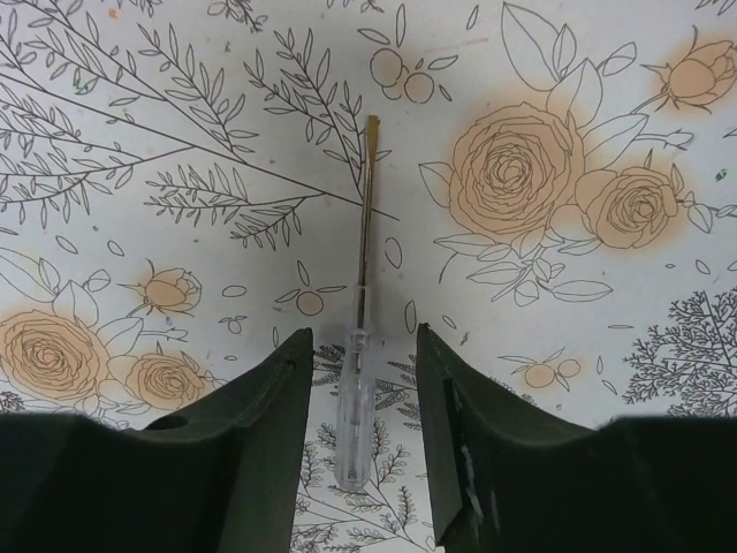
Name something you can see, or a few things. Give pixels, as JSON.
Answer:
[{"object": "clear-handled screwdriver", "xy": [355, 409]}]

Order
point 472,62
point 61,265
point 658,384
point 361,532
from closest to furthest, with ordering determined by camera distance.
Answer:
point 472,62, point 61,265, point 658,384, point 361,532

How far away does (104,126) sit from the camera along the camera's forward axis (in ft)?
0.421

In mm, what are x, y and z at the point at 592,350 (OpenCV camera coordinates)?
(81, 25, 163)

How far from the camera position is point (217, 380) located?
0.549ft

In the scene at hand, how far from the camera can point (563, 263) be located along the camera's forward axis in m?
0.148

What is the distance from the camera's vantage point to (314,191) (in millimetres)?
137

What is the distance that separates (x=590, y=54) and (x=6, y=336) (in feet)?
0.684

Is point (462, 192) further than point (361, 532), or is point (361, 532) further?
point (361, 532)

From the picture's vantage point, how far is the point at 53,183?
135 mm

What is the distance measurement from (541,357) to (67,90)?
17.2 centimetres

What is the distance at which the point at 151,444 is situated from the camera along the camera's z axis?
0.043 m

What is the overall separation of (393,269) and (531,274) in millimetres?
46

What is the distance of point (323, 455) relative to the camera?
184 mm

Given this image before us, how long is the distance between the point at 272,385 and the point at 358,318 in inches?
2.48

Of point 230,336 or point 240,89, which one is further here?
point 230,336

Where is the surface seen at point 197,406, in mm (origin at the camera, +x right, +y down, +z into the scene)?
(-33, 24, 85)

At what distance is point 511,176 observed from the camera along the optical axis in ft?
0.445
